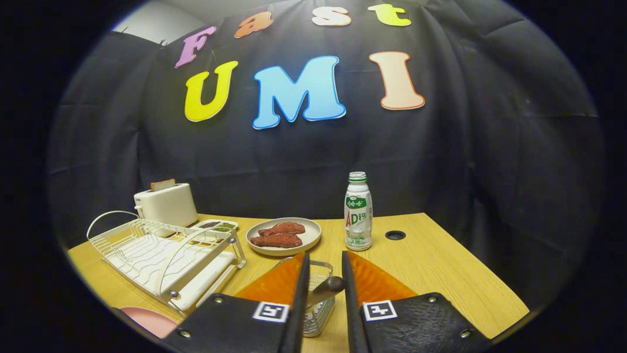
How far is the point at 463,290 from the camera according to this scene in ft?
0.568

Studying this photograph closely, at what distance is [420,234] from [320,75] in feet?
2.192

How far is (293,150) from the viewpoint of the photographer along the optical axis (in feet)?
2.136

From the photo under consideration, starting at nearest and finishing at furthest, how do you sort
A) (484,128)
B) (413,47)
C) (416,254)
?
(416,254)
(484,128)
(413,47)

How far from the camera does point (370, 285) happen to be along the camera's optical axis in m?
0.085

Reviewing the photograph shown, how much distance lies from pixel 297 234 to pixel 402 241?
28.0cm

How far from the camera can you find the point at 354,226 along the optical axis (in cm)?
38.4

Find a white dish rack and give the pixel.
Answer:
(164, 253)

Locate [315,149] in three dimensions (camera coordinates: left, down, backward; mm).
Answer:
(-6, -105, -636)

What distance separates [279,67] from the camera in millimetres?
629

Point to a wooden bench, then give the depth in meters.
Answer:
[428,265], 0.281 meters

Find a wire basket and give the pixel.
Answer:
(319, 306)

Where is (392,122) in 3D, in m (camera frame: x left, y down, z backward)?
(-0.261, -0.210, -0.578)

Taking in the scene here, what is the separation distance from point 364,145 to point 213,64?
826 mm

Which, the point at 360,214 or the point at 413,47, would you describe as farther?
the point at 413,47

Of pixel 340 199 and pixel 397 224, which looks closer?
pixel 397 224

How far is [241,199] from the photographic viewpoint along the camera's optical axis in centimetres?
70.0

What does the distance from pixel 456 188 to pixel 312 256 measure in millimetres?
579

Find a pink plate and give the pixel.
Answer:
[150, 319]

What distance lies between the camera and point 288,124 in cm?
64.4

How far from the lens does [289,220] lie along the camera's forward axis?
57.0cm
